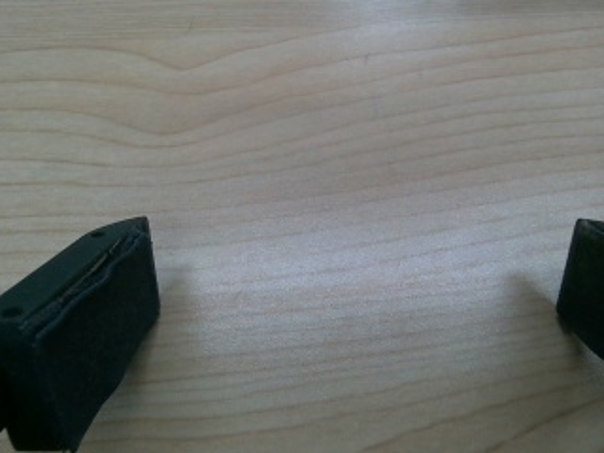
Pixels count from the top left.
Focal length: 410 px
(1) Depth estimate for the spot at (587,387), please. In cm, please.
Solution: 8.8 centimeters
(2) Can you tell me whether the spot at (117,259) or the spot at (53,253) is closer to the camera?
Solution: the spot at (117,259)
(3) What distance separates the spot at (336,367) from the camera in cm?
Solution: 9.2 centimeters
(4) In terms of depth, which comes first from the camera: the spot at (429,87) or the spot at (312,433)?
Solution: the spot at (312,433)
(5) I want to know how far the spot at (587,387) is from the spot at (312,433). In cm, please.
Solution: 6.1 centimeters
